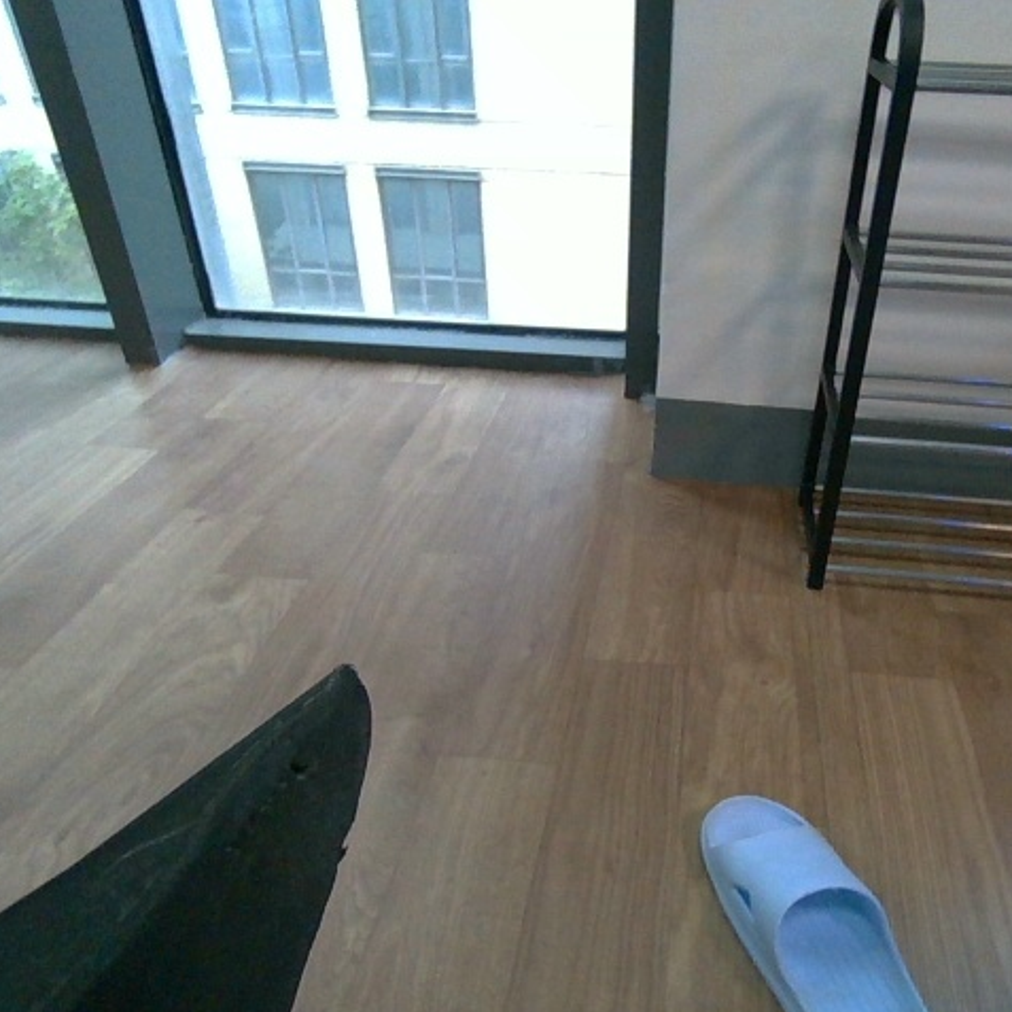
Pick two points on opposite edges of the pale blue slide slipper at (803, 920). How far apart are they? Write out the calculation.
True size ~ 8.6 cm
Opposite edges: (749, 954), (861, 885)
Size in the image = sqrt((861 - 749)**2 + (954 - 885)**2) = 132 px
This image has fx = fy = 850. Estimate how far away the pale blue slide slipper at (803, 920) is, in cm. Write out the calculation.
Distance from the camera = focal length * true size / size in the image = 850 * 8.6 / 132 = 55.4 cm
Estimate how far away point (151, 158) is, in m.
1.468
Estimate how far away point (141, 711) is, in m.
0.768
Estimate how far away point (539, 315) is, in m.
1.618
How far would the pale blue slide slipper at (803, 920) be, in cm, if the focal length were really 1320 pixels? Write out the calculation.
Distance from the camera = focal length * true size / size in the image = 1320 * 8.6 / 132 = 86.0 cm
